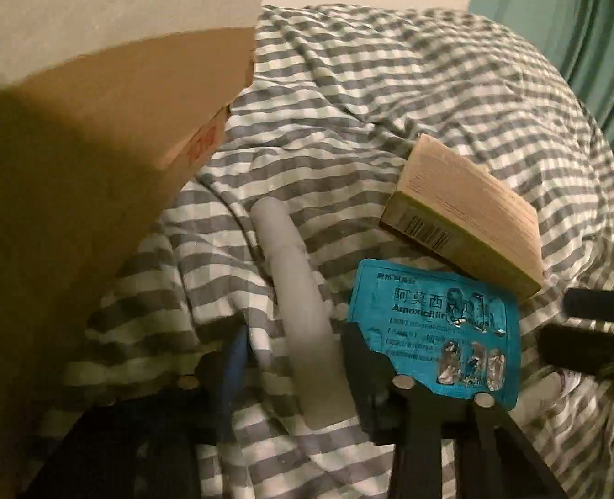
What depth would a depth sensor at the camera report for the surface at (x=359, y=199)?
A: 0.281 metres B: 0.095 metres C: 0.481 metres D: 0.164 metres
D
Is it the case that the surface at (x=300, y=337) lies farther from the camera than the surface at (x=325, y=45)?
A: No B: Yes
A
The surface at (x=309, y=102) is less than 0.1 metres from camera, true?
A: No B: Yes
A
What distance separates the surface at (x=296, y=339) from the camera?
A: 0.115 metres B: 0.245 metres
A
